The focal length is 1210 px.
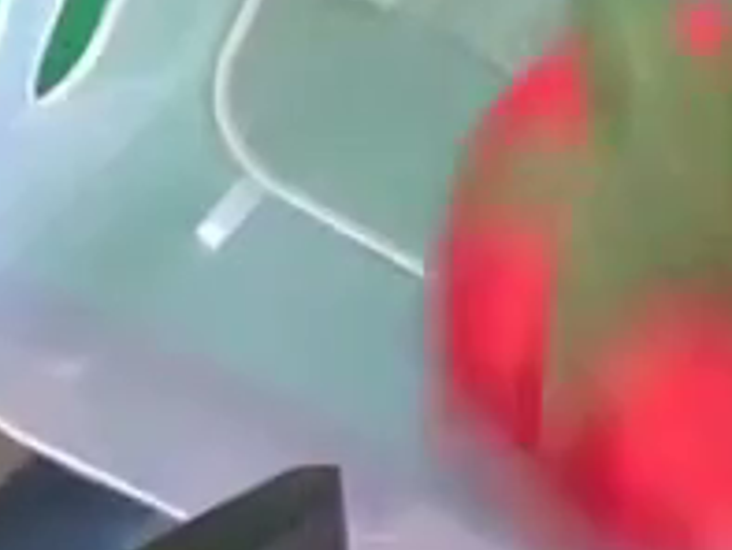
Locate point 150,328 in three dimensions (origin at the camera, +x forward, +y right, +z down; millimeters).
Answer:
(213, -34, 9)

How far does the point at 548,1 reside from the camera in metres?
0.221

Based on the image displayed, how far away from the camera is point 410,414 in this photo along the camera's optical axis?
22.8 centimetres

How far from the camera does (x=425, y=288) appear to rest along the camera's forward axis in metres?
0.256

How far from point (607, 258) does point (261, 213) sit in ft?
0.320

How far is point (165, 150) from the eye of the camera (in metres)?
0.236

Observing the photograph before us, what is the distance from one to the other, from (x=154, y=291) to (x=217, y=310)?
0.47 inches

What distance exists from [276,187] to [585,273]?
0.321 ft

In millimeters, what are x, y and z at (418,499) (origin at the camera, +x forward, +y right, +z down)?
(211, 10, 39)

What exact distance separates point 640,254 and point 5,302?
0.310 ft

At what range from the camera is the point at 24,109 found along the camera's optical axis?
0.590ft

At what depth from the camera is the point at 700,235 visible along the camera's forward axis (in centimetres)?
16.6

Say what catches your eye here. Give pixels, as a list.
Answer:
- clear basket (113, 50)

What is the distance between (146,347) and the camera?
210 mm

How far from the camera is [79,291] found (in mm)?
208
